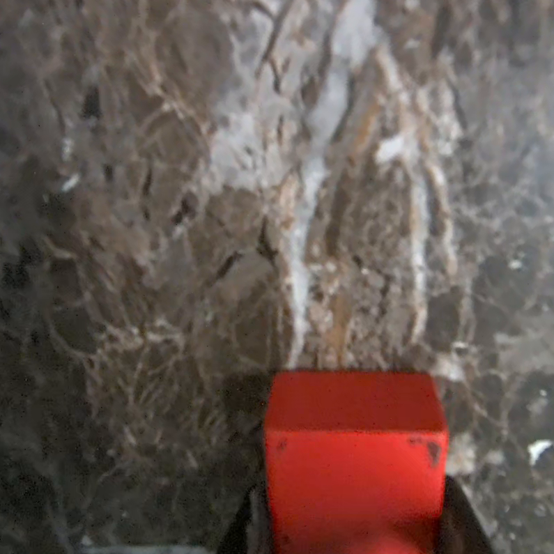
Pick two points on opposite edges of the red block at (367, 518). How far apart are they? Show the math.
True span ≈ 2.8 cm
Opposite edges: (272, 518), (439, 518)
Span in pixels = 439 - 272 = 167 px
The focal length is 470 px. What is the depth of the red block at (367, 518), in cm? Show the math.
Depth = focal length * true span / span in pixels = 470 * 2.8 / 167 = 7.9 cm
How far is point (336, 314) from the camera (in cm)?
8.4
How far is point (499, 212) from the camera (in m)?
0.077
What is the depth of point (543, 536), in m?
0.099
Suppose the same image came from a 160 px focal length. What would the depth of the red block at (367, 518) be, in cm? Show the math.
Depth = focal length * true span / span in pixels = 160 * 2.8 / 167 = 2.7 cm
